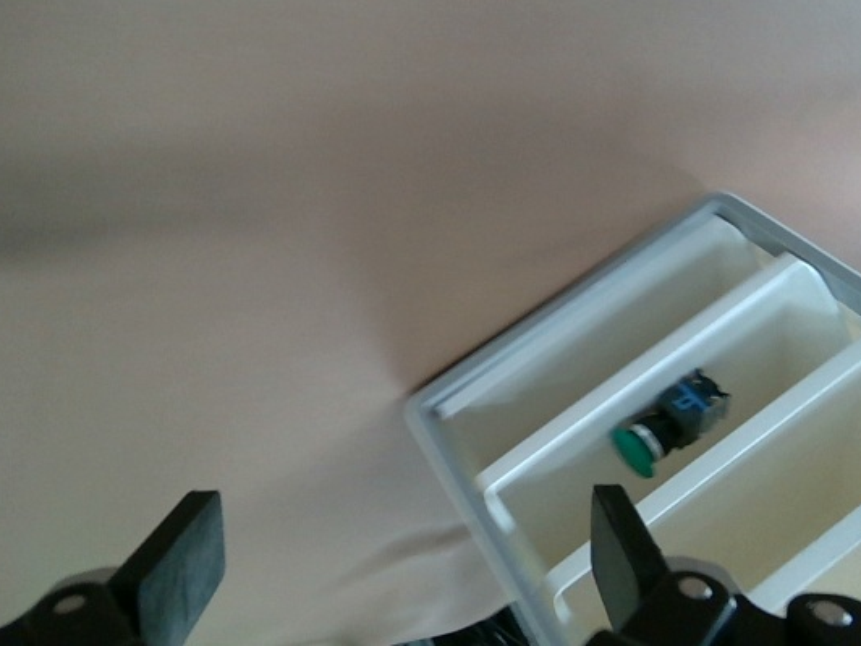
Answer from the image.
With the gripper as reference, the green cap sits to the right.
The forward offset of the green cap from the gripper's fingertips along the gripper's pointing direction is 0.238 m.
